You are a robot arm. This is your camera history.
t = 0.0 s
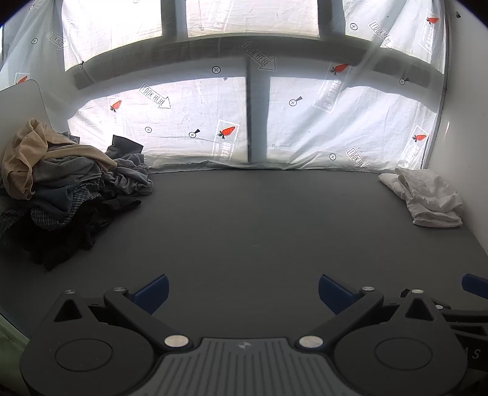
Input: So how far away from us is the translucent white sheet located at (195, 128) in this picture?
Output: About 80.8 cm from the camera.
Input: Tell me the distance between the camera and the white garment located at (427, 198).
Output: About 60.6 cm.
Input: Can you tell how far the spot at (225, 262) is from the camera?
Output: The spot at (225, 262) sits about 51.6 cm away.
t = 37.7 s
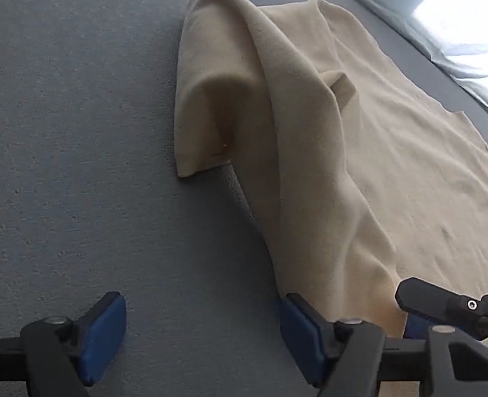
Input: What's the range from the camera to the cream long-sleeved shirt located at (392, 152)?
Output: Roughly 34.1 cm.
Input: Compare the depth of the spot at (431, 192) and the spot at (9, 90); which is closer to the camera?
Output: Closer: the spot at (9, 90)
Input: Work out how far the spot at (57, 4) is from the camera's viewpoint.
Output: Estimated at 22.6 cm.
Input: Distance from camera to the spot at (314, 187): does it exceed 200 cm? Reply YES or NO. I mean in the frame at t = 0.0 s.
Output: NO.
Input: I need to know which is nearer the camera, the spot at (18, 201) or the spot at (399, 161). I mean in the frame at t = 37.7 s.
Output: It's the spot at (18, 201).
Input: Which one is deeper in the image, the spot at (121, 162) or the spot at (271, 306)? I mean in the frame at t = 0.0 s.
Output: I'd go with the spot at (121, 162).
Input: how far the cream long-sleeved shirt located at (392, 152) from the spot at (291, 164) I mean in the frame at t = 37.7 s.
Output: approx 19.9 cm
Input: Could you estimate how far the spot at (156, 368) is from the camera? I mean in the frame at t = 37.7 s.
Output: It's roughly 15.3 cm from the lens.
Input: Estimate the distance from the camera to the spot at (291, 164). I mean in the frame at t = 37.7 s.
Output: That's 17.3 cm.
